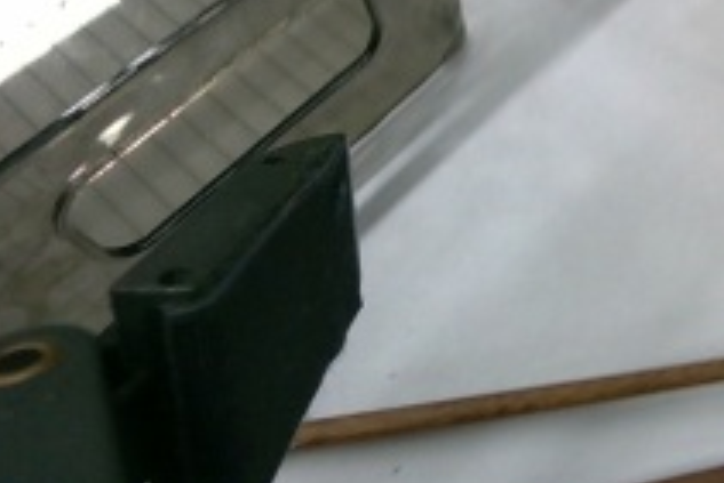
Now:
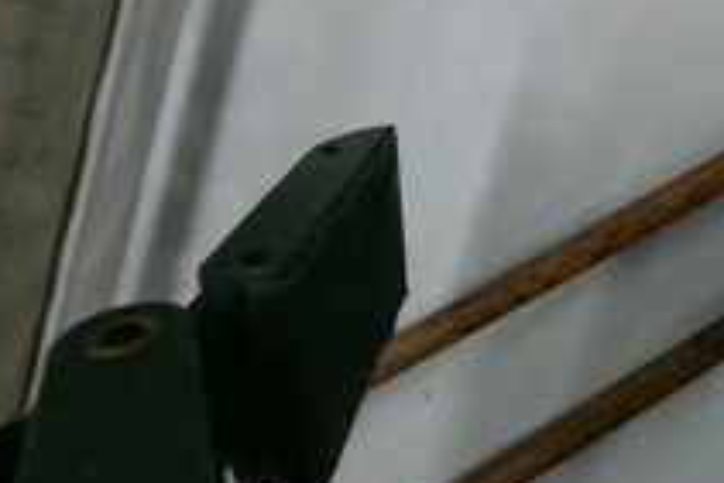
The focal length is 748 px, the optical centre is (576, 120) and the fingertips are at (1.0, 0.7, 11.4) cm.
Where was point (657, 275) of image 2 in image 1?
[612, 439]
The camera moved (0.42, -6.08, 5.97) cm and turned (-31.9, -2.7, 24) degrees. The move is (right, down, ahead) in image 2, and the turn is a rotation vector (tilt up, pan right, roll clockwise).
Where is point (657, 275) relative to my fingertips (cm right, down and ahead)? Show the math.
In image 1: (612, 439)
Lens distortion: small
With the camera's turn undone = (612, 439) rotated by (31.9, 2.7, -24) degrees = (679, -31)
Parallax in y = -31 - 275 = -306 px
Pixels from centre = -31 - 120 = -151 px
Depth = (focal length · move down - pixels from centre · move ahead) / parallax = (748 · (-6.08) - (-151) · 5.97) / (-306) = (-4547.84 - (-901.47)) / (-306) = -3646.37 / (-306) = 11.9 cm
Right of the camera = (x - centre x) · depth / focal length = (657 - 576) · 11.9 / 748 = 1.3 cm
Down from the camera = (y - centre y) · depth / focal length = (275 - 120) · 11.9 / 748 = 2.5 cm
From the fingertips = (right, down, depth) - fingertips = (1.3, 2.5, 11.9) - (1.0, 0.7, 11.4) = (0.3, 1.8, 0.5) cm
Would closing now pinch that exact spot? no
